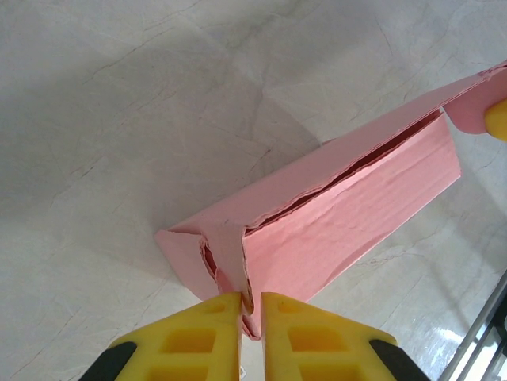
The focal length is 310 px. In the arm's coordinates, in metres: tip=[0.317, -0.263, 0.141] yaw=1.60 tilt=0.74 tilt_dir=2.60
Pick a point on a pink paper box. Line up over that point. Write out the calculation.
Pink paper box: at (283, 236)
Where the gripper would land: (173, 274)
Gap right in the picture ≈ 0.019 m
Gap up in the picture ≈ 0.021 m
Picture right, in the arm's axes = (cos(yaw), sin(yaw)) = (cos(1.60), sin(1.60)) = (-0.029, 1.000)
Picture up, in the arm's axes = (-sin(yaw), cos(yaw)) = (-1.000, -0.029)
Move = gap right × picture right + gap up × picture up = 0.019 × (-0.029, 1.000) + 0.021 × (-1.000, -0.029) = (-0.022, 0.018) m
Target = tip + move = (0.317, -0.263) + (-0.022, 0.018) = (0.295, -0.245) m
Length of the move = √((-0.022)² + 0.018²) = 0.028 m
Lined up before the move (within 0.02 m)? 0.028 ≥ 0.02, so no
